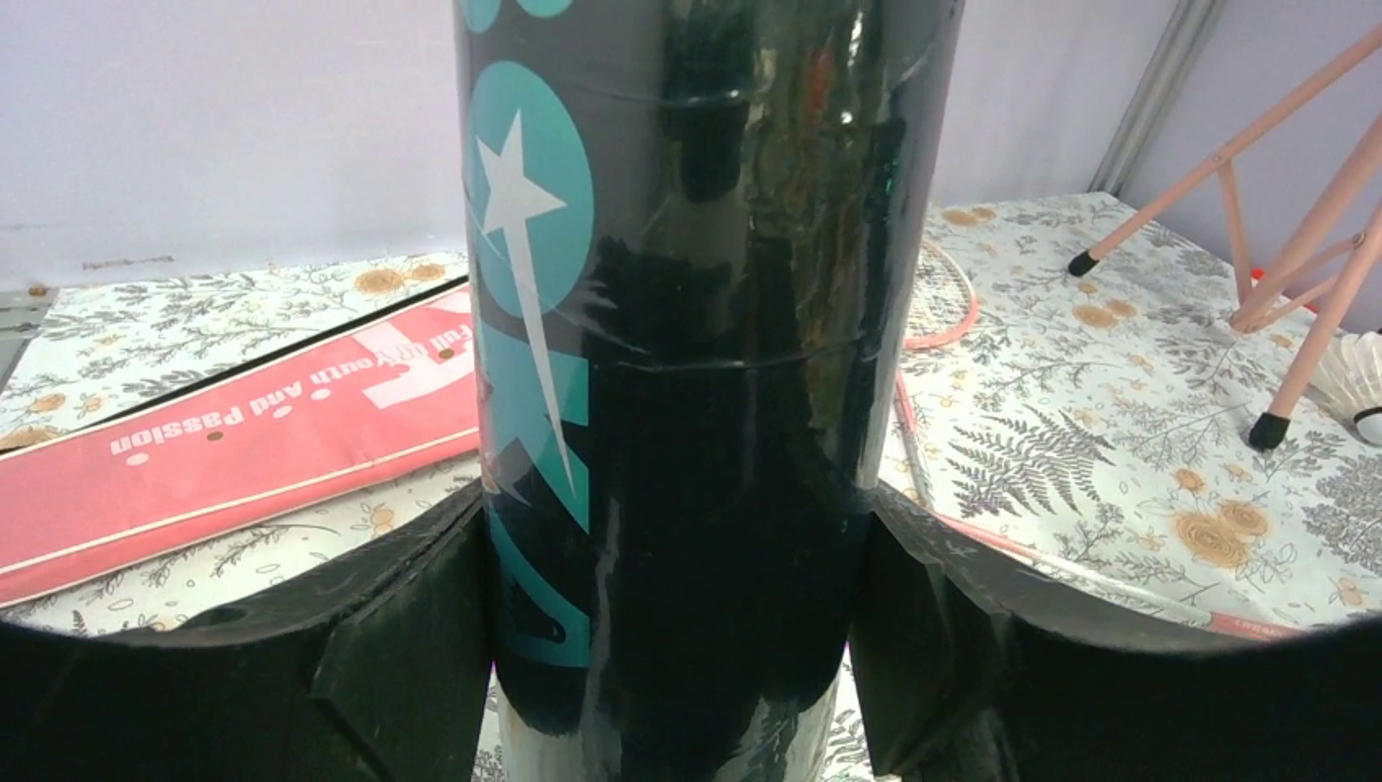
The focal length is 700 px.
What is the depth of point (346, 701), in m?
0.077
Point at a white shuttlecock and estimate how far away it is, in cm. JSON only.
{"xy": [1345, 382], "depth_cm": 56.7}
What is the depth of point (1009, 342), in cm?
61.0
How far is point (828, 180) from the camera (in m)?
0.076
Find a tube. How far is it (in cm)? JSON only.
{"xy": [703, 134], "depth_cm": 7.1}
